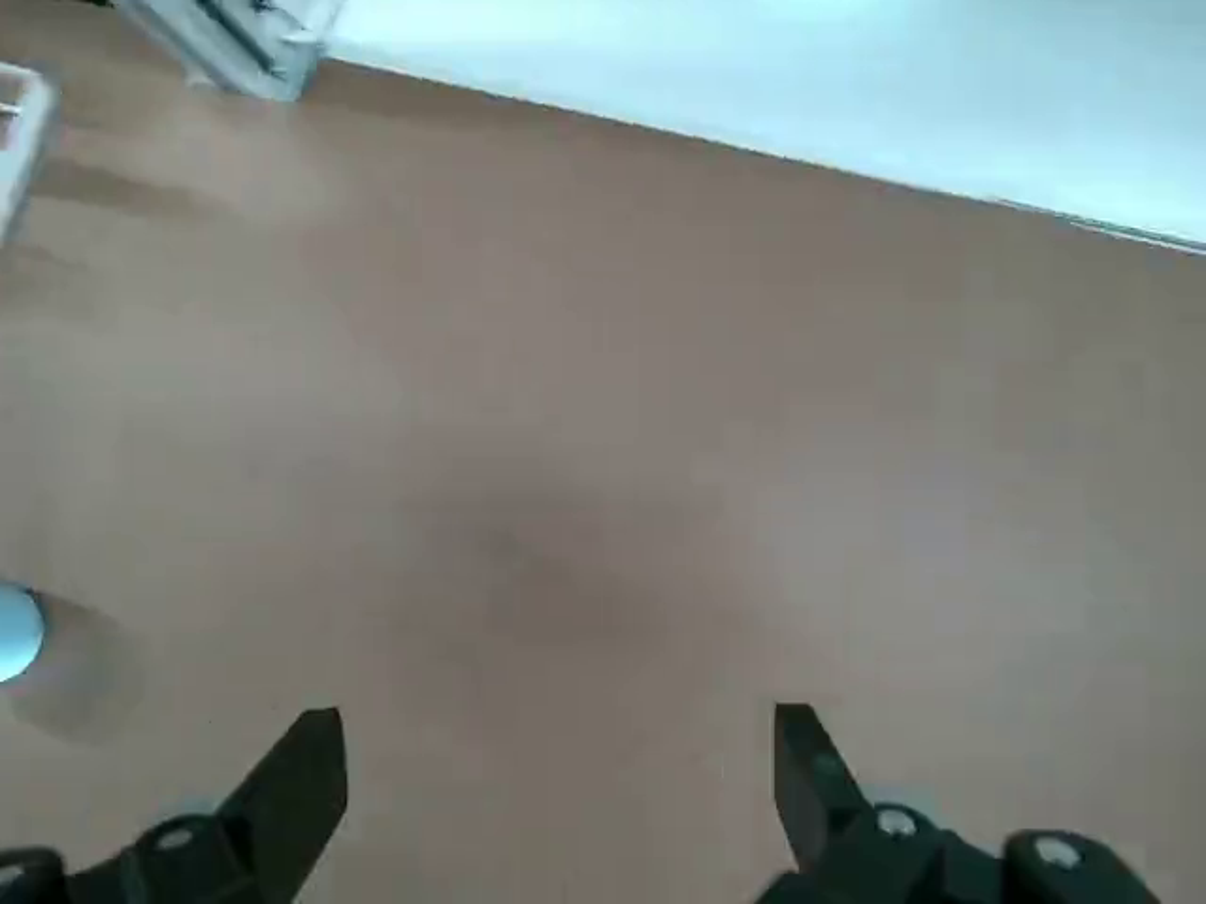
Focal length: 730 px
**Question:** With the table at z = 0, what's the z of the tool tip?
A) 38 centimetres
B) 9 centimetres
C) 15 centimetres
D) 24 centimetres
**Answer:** D

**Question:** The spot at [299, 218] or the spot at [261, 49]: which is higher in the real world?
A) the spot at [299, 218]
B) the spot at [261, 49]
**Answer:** B

